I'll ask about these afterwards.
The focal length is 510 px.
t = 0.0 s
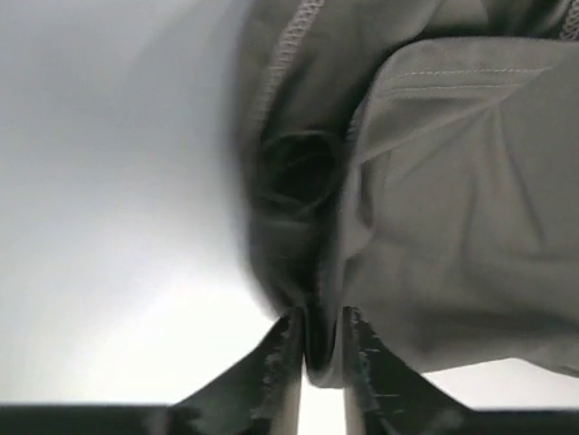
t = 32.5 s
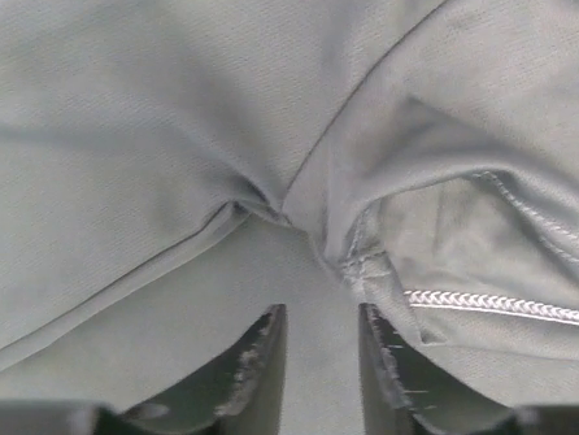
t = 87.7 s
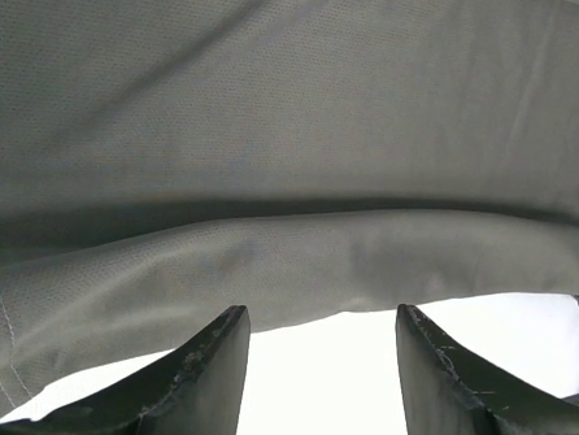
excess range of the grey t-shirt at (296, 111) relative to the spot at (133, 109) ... 3 centimetres
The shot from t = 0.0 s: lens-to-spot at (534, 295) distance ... 26 centimetres
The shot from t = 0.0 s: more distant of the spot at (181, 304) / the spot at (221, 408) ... The spot at (181, 304)
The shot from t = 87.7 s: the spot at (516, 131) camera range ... 28 centimetres
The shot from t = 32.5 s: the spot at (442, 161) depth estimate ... 15 centimetres
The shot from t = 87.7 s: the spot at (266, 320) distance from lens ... 23 centimetres
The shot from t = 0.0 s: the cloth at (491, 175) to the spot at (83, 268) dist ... 17 centimetres
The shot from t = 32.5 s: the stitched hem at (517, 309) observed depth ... 17 centimetres
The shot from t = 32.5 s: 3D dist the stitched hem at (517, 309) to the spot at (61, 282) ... 16 centimetres
